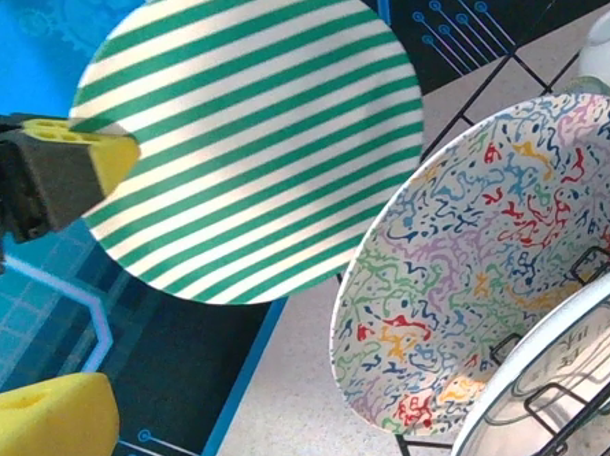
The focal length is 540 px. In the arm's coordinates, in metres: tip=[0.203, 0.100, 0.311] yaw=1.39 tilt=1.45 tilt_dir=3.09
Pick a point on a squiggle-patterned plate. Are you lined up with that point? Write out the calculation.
Squiggle-patterned plate: at (507, 263)
Going straight down, the gripper lands: below the image
Error right in the image ~ -0.050 m
Error up in the image ~ 0.191 m
Image right, in the arm's axes = (cos(yaw), sin(yaw)) = (cos(1.39), sin(1.39)) = (0.180, 0.984)
Image up, in the arm's axes = (-sin(yaw), cos(yaw)) = (-0.984, 0.180)
Move = error right * image right + error up * image up = -0.050 * (0.180, 0.984) + 0.191 * (-0.984, 0.180) = (-0.197, -0.015) m
New position = tip + move = (0.203, 0.100) + (-0.197, -0.015) = (0.006, 0.085) m
Length of the move = sqrt((-0.197)**2 + (-0.015)**2) = 0.198 m
Lined up (within 0.02 m)? 0.198 >= 0.02, so no
